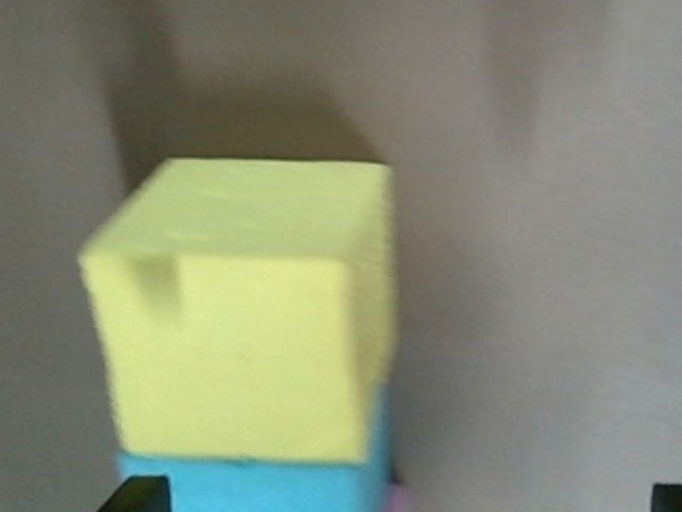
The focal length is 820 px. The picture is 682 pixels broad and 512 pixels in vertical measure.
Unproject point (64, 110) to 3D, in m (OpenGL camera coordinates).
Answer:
(-0.078, 0.042, -0.243)

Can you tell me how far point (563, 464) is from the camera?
269 mm

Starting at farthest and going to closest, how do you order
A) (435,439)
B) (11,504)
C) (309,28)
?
(11,504), (435,439), (309,28)

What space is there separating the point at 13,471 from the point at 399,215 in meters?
0.180

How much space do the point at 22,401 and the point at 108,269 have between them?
0.424 ft

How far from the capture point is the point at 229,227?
199mm

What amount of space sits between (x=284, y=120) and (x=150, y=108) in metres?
0.038

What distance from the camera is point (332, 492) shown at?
0.705ft

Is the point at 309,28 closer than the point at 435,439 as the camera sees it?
Yes

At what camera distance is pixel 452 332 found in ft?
0.828

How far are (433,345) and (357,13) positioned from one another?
0.104m

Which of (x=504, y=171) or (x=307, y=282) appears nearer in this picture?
(x=307, y=282)

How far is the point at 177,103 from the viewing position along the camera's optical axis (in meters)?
0.235

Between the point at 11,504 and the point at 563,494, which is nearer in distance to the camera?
the point at 563,494

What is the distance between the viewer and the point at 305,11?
215 mm

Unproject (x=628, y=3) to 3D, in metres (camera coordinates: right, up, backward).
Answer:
(0.073, 0.064, -0.195)

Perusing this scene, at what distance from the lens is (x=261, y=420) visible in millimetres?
205

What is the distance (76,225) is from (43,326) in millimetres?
42

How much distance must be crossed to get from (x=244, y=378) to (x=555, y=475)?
12.7 centimetres

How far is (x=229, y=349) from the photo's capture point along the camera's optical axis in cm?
19.7

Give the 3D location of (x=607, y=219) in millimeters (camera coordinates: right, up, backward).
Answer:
(76, 10, -224)

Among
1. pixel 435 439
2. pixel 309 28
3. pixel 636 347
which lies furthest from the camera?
pixel 435 439

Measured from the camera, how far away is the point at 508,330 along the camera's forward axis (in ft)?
0.813
